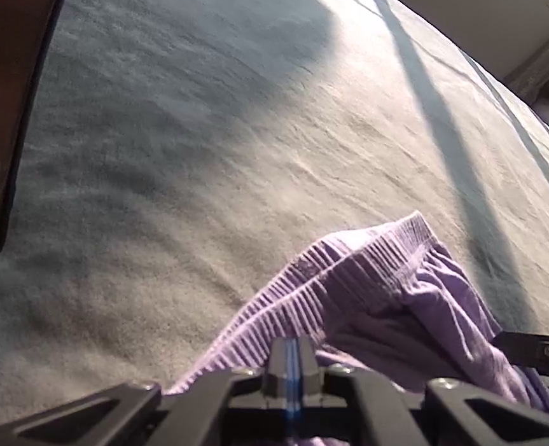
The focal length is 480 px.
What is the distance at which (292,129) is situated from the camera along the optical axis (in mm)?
283

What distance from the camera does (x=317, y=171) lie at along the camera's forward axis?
10.43 inches

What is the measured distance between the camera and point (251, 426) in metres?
0.100

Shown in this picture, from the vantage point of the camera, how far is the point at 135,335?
13.6 centimetres

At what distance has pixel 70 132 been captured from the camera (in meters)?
0.177

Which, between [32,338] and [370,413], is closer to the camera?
[370,413]

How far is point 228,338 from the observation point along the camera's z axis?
0.486 ft

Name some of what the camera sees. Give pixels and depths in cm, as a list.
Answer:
- bed (226, 93): 26.8 cm

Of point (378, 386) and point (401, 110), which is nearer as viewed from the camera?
point (378, 386)

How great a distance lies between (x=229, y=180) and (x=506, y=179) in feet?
1.392

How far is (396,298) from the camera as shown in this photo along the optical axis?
0.192 m

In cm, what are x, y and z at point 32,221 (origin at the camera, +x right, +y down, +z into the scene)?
(-8.0, -0.1, 14.2)

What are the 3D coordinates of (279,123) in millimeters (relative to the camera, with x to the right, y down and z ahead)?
(3, -60, 281)

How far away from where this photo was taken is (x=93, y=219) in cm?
15.6

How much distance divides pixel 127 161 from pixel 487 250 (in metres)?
0.267

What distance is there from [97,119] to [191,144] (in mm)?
45

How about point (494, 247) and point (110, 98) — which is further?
point (494, 247)

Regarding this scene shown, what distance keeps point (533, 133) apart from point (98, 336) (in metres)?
1.084
